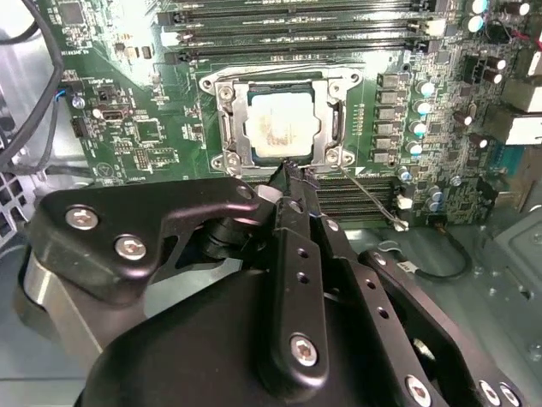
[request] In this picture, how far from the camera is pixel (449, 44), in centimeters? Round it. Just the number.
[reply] 20
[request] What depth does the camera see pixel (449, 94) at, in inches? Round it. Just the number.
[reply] 9
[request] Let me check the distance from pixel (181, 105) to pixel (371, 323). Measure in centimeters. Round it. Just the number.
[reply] 19
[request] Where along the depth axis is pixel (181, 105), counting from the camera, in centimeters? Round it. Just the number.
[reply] 22
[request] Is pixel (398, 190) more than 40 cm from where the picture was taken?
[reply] no
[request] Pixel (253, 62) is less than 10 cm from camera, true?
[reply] no
